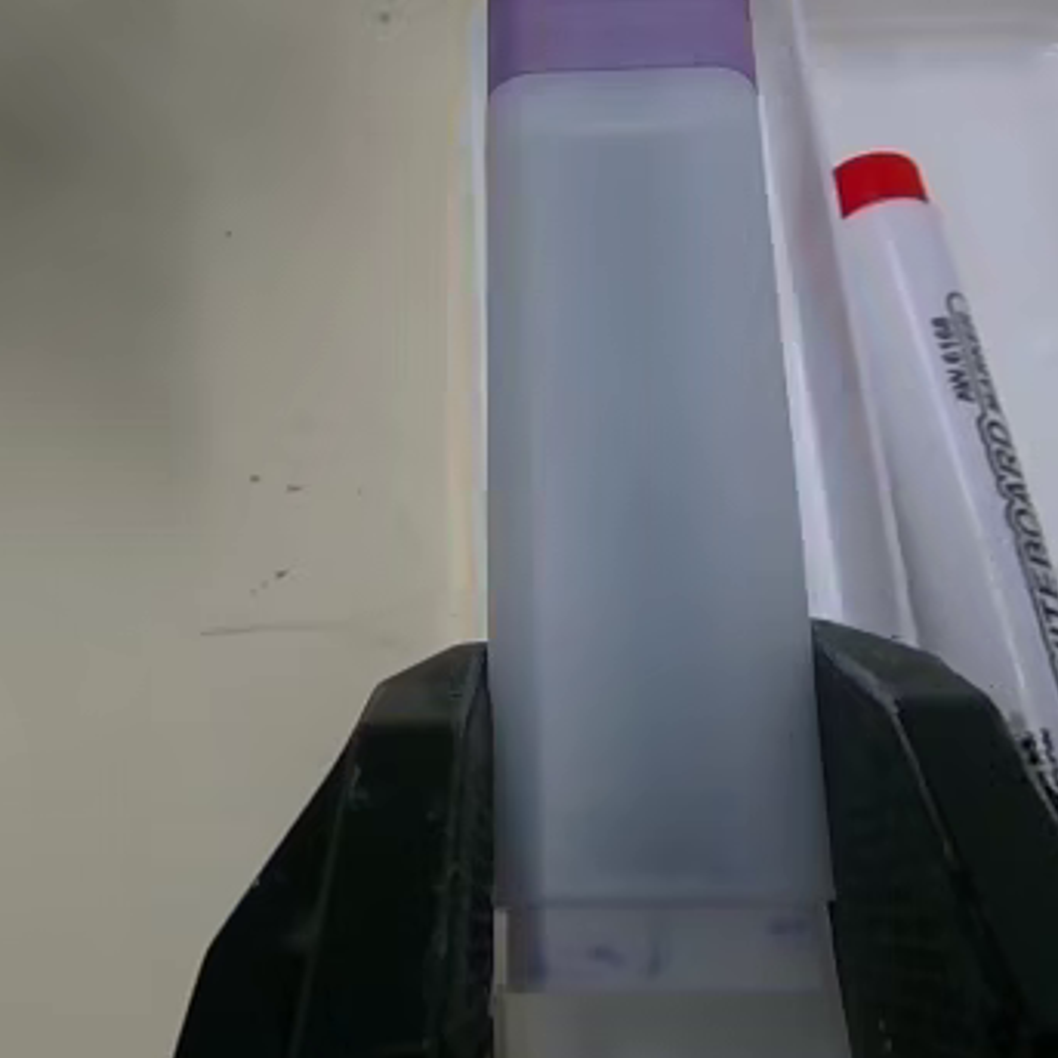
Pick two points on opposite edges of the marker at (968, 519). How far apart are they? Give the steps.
Physical size ≈ 1.6 cm
Edges: (902, 540), (1032, 500)
Size in pixels = √((1032 - 902)² + (540 - 500)²) = 136 px
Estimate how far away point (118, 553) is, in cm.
14.1
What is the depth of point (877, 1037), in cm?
7.5
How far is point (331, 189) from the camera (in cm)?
16.0
